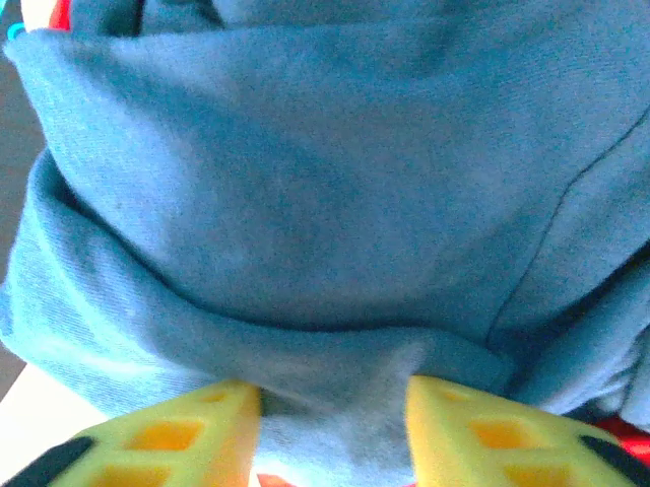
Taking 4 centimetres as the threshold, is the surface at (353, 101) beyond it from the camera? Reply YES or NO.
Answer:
YES
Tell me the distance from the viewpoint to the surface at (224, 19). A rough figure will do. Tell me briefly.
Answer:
Roughly 7 centimetres from the viewpoint.
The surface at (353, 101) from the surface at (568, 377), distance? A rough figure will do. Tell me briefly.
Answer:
Around 7 centimetres.
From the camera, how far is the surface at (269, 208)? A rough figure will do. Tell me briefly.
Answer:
Roughly 8 centimetres.
